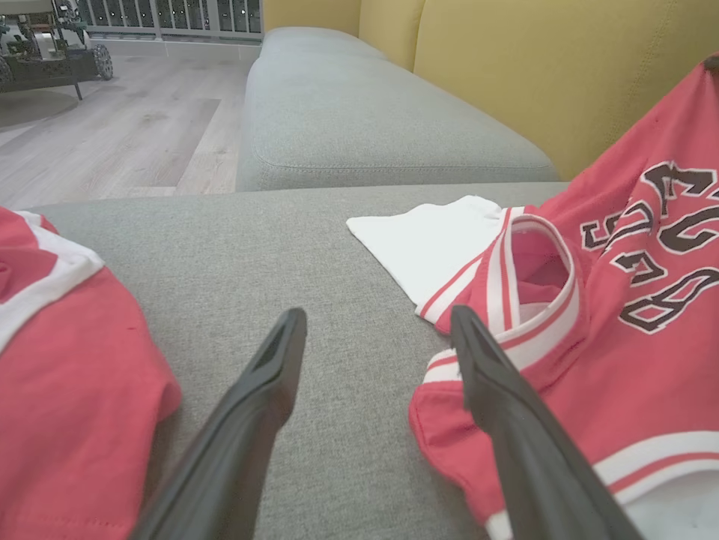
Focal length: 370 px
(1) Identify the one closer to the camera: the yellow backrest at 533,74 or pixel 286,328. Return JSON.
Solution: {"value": "pixel 286,328"}
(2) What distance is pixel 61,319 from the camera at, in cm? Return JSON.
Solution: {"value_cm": 14.4}
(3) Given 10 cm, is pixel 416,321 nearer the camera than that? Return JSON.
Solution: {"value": false}
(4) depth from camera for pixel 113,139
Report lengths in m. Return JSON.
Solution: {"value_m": 1.532}
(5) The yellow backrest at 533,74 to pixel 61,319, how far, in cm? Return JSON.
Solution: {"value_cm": 89.0}
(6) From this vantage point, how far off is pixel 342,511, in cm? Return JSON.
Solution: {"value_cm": 13.6}
